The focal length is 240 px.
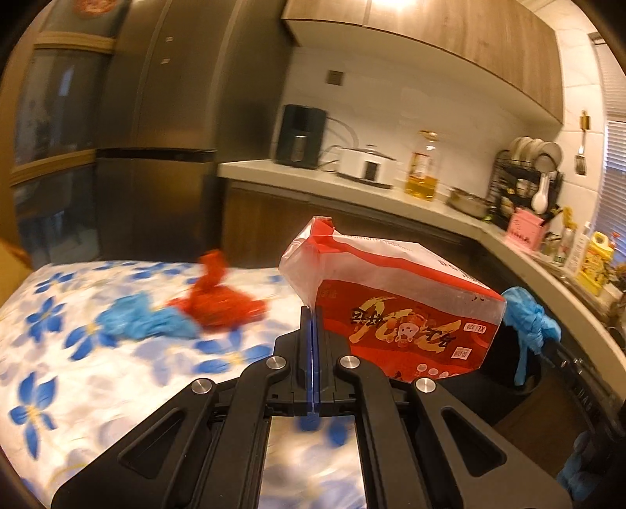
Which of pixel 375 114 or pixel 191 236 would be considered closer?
pixel 191 236

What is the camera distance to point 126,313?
23.8 cm

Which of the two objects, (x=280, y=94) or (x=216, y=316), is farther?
(x=280, y=94)

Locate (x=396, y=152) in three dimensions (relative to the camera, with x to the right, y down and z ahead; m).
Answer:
(0.461, -0.563, 1.165)

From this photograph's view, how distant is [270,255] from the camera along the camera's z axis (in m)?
0.908

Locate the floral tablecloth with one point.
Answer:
(78, 372)

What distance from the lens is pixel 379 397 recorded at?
0.060 metres

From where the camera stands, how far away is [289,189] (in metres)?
0.799

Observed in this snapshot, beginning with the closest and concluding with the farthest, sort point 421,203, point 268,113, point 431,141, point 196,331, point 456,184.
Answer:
1. point 196,331
2. point 421,203
3. point 431,141
4. point 268,113
5. point 456,184

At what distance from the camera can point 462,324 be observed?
131 millimetres

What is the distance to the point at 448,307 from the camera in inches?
5.08

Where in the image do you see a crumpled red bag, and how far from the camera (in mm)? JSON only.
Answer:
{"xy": [215, 302], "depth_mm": 284}

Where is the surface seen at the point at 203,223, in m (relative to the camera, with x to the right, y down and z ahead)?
(-0.377, -0.116, 0.784)

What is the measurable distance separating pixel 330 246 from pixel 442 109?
1.415 meters

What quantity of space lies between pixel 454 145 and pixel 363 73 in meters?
0.649

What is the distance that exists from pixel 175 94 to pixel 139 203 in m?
0.440

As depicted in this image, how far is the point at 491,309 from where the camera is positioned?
0.128 m

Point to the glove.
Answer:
(528, 317)

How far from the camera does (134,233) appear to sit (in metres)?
0.823

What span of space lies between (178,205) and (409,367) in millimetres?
841
